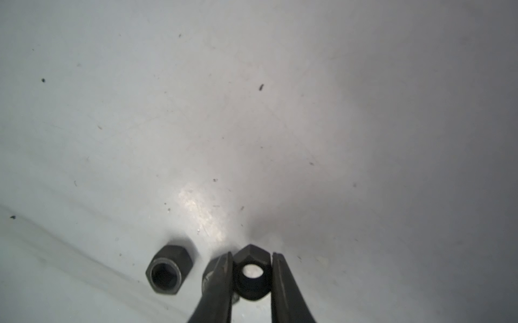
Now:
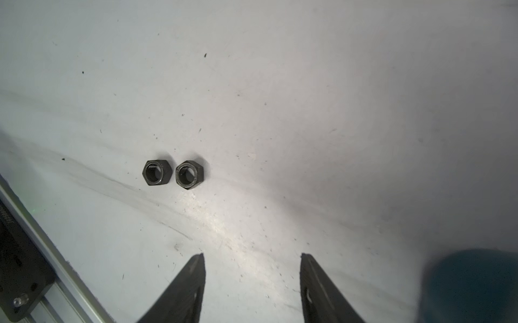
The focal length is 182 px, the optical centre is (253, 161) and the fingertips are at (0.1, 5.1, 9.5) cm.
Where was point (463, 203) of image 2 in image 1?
out of view
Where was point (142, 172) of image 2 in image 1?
[146, 270]
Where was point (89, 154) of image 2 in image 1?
[57, 216]
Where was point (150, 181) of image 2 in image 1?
[159, 289]
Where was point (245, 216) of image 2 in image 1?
out of view
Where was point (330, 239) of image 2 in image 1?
out of view
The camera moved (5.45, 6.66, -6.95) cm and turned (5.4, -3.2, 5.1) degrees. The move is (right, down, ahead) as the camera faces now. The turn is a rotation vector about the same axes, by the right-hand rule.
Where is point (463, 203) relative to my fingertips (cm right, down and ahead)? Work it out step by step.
In image 1: out of view, so can't triangulate
Depth by eye ≈ 14.6 cm
Right of the camera ≈ 16.9 cm
Down from the camera ≈ 3.1 cm
Offset = (right, down, depth) - fingertips = (16.9, 3.1, 14.6) - (0.1, 5.1, 9.5) = (16.8, -2.0, 5.1) cm
Is that point where the fingertips would close? no
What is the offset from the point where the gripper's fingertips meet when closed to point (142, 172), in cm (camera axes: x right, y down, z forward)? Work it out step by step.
In image 1: (146, 270)
Lens distortion: small
Corrected for the turn = (146, 270) rotated by (-5.4, 3.2, -5.1) degrees = (164, 300)
Parallax in y = 300 - 172 = 128 px
Pixels from centre = 300 - 161 = 139 px
Depth = (focal length × move down - pixels from centre × move ahead) / parallax = (182 × 6.66 - 139 × (-6.95)) / 128 = (1212.12 - (-966.05)) / 128 = 2178.17 / 128 = 17.0 cm
Right of the camera = (x - centre x) × depth / focal length = (142 - 253) × 17.0 / 182 = -10.4 cm
Down from the camera = (y - centre y) × depth / focal length = (172 - 161) × 17.0 / 182 = 1.0 cm
Offset = (right, down, depth) - fingertips = (-10.4, 1.0, 17.0) - (0.1, 5.1, 9.5) = (-10.5, -4.1, 7.5) cm
Is that point where the fingertips would close? no
